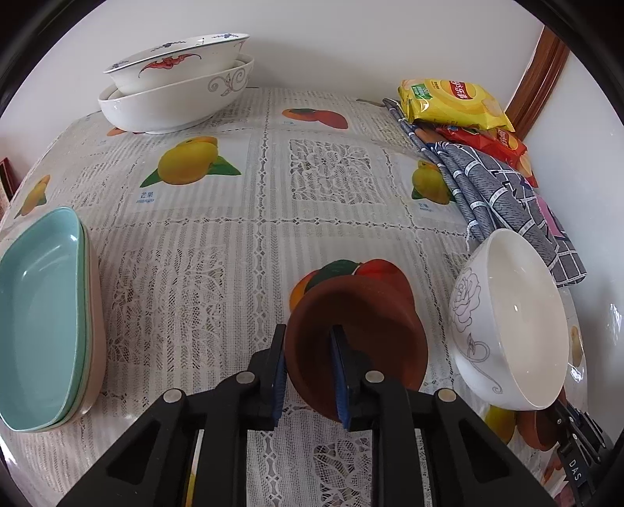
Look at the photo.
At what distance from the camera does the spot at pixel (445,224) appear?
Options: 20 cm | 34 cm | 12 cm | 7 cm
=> 20 cm
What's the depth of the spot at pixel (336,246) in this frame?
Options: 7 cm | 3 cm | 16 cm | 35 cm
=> 16 cm
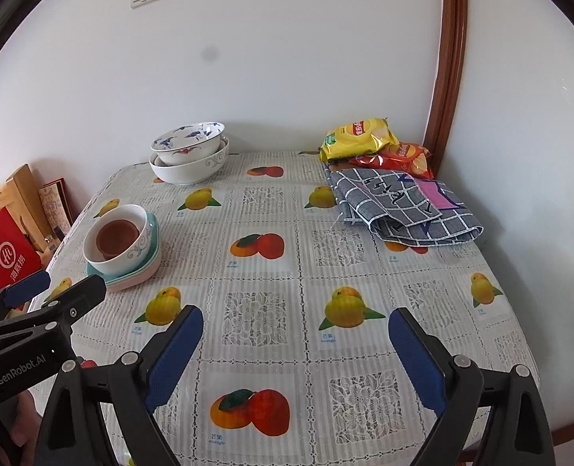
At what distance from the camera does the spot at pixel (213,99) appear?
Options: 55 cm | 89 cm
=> 55 cm
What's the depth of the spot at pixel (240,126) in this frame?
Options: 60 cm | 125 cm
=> 60 cm
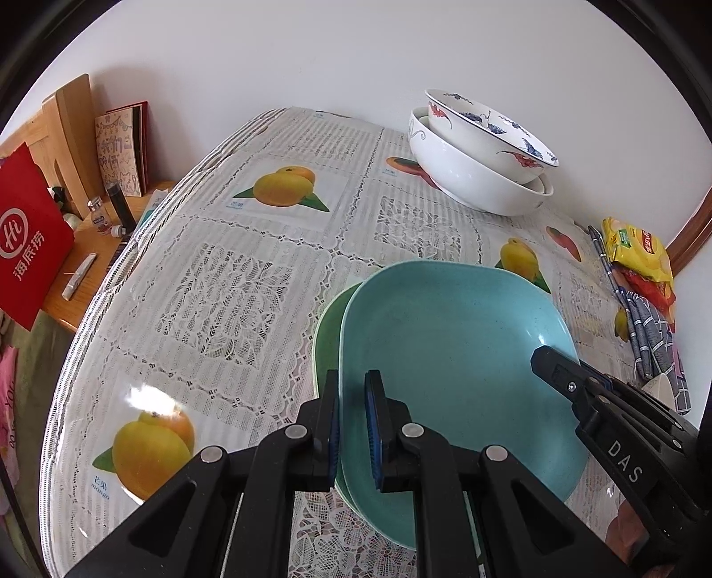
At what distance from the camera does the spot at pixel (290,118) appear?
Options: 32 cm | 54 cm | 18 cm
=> 32 cm
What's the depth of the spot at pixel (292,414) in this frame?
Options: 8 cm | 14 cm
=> 14 cm
